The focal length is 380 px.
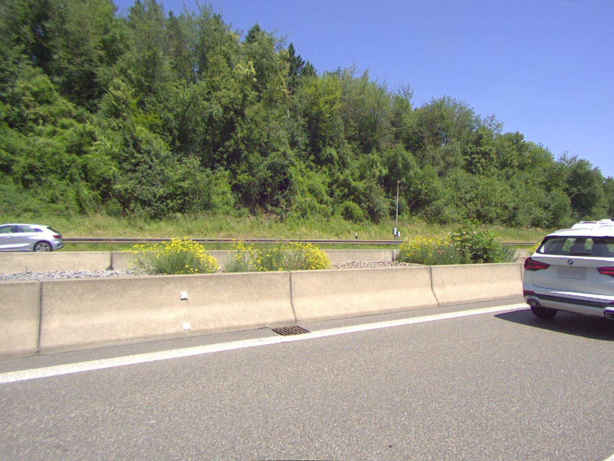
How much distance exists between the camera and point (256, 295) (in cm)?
602

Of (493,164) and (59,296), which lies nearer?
(59,296)

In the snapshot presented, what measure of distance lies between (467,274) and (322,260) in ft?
12.7

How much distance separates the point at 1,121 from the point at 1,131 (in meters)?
1.00

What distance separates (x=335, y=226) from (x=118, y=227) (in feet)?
61.1

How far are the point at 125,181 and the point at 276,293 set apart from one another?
27021mm

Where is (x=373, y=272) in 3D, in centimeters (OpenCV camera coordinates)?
(129, 79, 740)

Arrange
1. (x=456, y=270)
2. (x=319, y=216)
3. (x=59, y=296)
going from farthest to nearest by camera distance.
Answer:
(x=319, y=216) → (x=456, y=270) → (x=59, y=296)

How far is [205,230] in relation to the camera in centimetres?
2868

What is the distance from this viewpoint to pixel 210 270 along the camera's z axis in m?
6.56

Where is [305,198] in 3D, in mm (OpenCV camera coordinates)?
(-184, -3085, 38296)

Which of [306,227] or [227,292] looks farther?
[306,227]

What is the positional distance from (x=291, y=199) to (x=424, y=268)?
93.2 feet

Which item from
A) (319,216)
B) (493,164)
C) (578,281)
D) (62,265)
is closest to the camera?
(578,281)

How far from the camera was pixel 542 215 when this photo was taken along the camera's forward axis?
201 feet

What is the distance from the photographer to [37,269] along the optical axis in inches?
235

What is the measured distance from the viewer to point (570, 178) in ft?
251

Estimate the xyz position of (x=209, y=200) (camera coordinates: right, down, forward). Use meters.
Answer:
(-8.56, -2.54, 32.90)

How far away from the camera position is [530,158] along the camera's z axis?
7486 centimetres

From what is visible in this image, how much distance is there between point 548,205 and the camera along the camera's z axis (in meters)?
61.7

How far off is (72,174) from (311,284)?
29088 mm

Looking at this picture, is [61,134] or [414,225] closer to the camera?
[61,134]

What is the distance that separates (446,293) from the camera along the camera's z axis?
8.35 m
